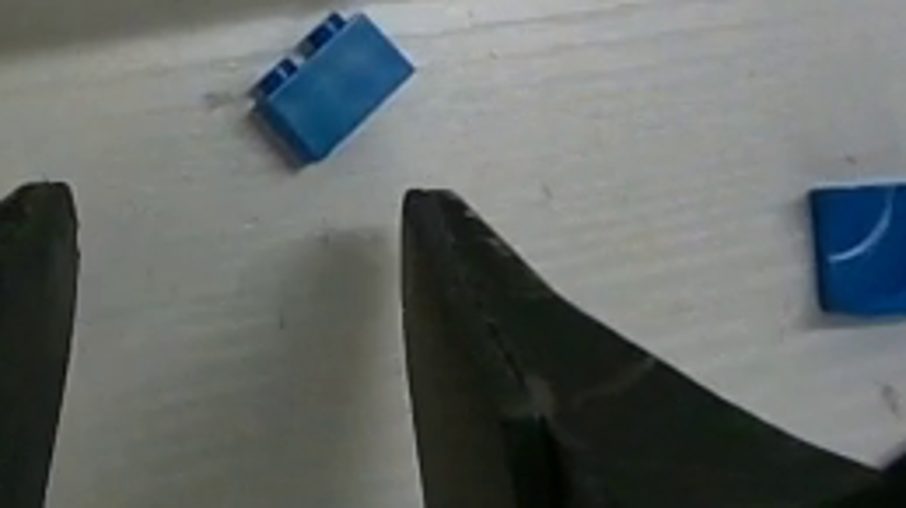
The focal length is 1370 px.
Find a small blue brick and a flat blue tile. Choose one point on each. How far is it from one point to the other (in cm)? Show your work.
Small blue brick: pixel (334, 85), depth ≈ 15.8 cm
Flat blue tile: pixel (890, 250), depth ≈ 16.8 cm
Difference in the image plane ≈ 7.2 cm
Depth difference = 16.8 − 15.8 = 1.0 cm
Straight-line distance = √(difference in the image plane² + depth difference²) = √(7.2² + 1.0²) = 7.3 cm
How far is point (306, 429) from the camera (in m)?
0.160
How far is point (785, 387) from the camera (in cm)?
17.0
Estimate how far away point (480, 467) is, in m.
0.090
